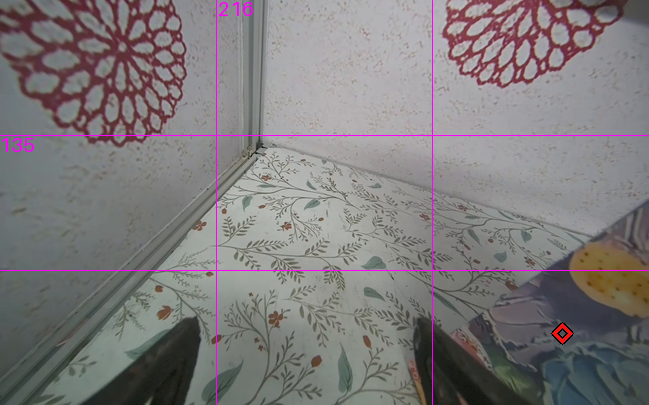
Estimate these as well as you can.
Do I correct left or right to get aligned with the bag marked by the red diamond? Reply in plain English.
In the photo, the bag marked by the red diamond is found to the right of the gripper.

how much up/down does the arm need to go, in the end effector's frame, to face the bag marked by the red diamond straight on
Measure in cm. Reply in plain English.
The tool-frame vertical offset from the gripper line to the bag marked by the red diamond comes out to 0.8cm down.

